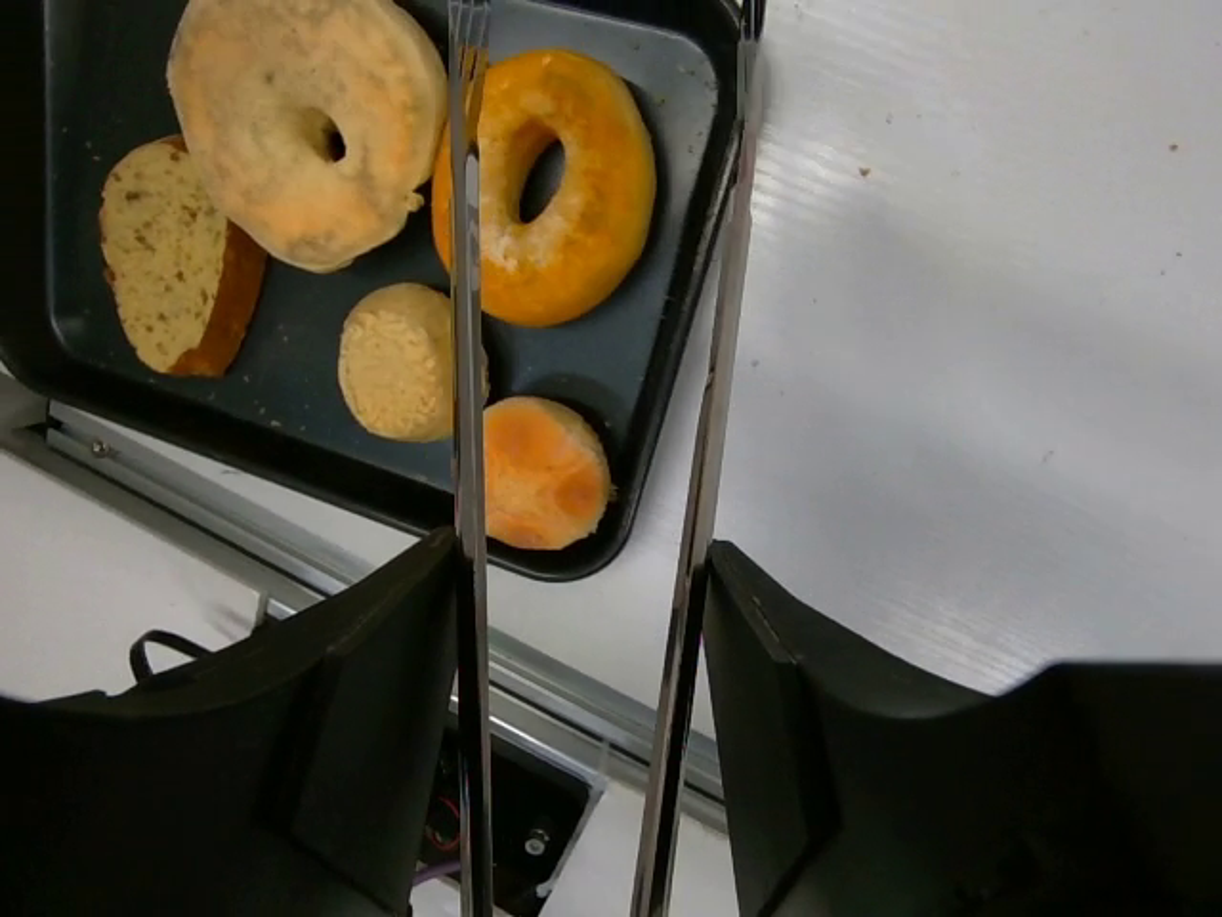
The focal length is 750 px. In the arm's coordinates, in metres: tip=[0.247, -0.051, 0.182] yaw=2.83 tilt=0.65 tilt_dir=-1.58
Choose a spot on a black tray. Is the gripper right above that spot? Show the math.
Black tray: pixel (86, 94)
Spot straight below the gripper: (692, 398)
Gap right in the picture ≈ -0.286 m
Gap up in the picture ≈ 0.131 m
Picture right, in the arm's axes = (cos(yaw), sin(yaw)) = (cos(2.83), sin(2.83)) = (-0.952, 0.307)
Picture up, in the arm's axes = (-sin(yaw), cos(yaw)) = (-0.307, -0.952)
Move = gap right * picture right + gap up * picture up = -0.286 * (-0.952, 0.307) + 0.131 * (-0.307, -0.952) = (0.232, -0.213) m
Goal = tip + move = (0.247, -0.051) + (0.232, -0.213) = (0.479, -0.264) m
Length of the move = sqrt(0.232^2 + (-0.213)^2) = 0.315 m
Lined up (within 0.02 m)? 0.315 >= 0.02, so no
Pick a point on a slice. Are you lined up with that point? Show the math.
Slice: pixel (184, 272)
Spot straight below the gripper: (692, 398)
Gap right in the picture ≈ -0.226 m
Gap up in the picture ≈ 0.051 m
Picture right, in the arm's axes = (cos(yaw), sin(yaw)) = (cos(2.83), sin(2.83)) = (-0.952, 0.307)
Picture up, in the arm's axes = (-sin(yaw), cos(yaw)) = (-0.307, -0.952)
Move = gap right * picture right + gap up * picture up = -0.226 * (-0.952, 0.307) + 0.051 * (-0.307, -0.952) = (0.199, -0.118) m
Goal = tip + move = (0.247, -0.051) + (0.199, -0.118) = (0.446, -0.169) m
Length of the move = sqrt(0.199^2 + (-0.118)^2) = 0.231 m
Lined up (within 0.02 m)? 0.231 >= 0.02, so no
